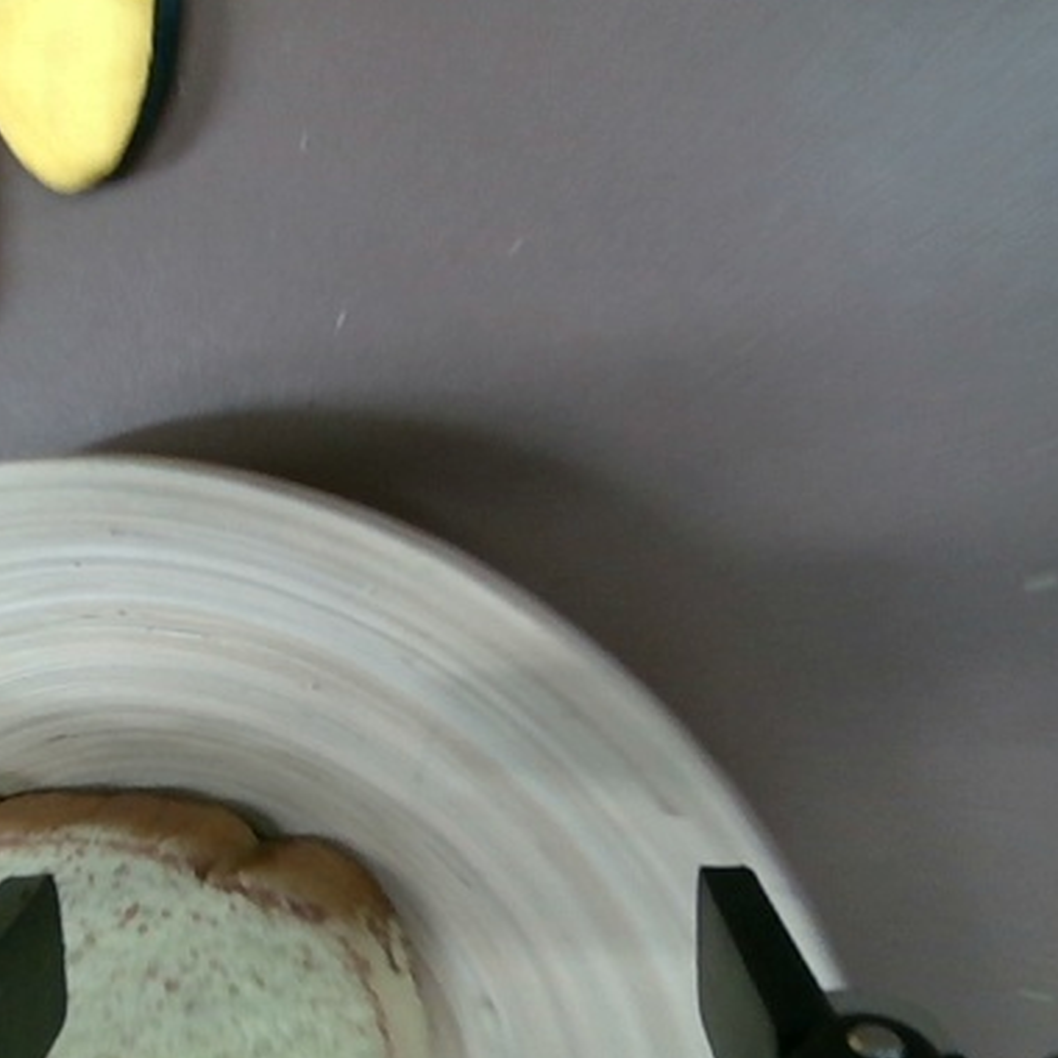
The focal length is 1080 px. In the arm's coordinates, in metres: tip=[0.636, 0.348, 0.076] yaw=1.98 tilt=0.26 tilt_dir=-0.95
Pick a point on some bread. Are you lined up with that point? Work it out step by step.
Bread: pixel (243, 1006)
Where the gripper would land: (446, 780)
Gap right in the image ≈ -0.040 m
Gap up in the image ≈ -0.049 m
Image right, in the arm's axes = (cos(yaw), sin(yaw)) = (cos(1.98), sin(1.98)) = (-0.398, 0.917)
Image up, in the arm's axes = (-sin(yaw), cos(yaw)) = (-0.917, -0.398)
Move = gap right × image right + gap up × image up = -0.040 × (-0.398, 0.917) + (-0.049) × (-0.917, -0.398) = (0.061, -0.017) m
Goal = tip + move = (0.636, 0.348) + (0.061, -0.017) = (0.697, 0.331) m
Distance to move = √(0.061² + (-0.017)²) = 0.063 m
Lined up (within 0.02 m)? 0.063 ≥ 0.02, so no
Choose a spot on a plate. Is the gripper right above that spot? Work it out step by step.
Plate: pixel (243, 638)
Where the gripper would land: (446, 780)
Gap right in the image ≈ -0.039 m
Gap up in the image ≈ 0.026 m
Image right, in the arm's axes = (cos(yaw), sin(yaw)) = (cos(1.98), sin(1.98)) = (-0.398, 0.917)
Image up, in the arm's axes = (-sin(yaw), cos(yaw)) = (-0.917, -0.398)
Move = gap right × image right + gap up × image up = -0.039 × (-0.398, 0.917) + 0.026 × (-0.917, -0.398) = (-0.008, -0.046) m
Goal = tip + move = (0.636, 0.348) + (-0.008, -0.046) = (0.628, 0.302) m
Distance to move = √((-0.008)² + (-0.046)²) = 0.047 m
Lined up (within 0.02 m)? 0.047 ≥ 0.02, so no
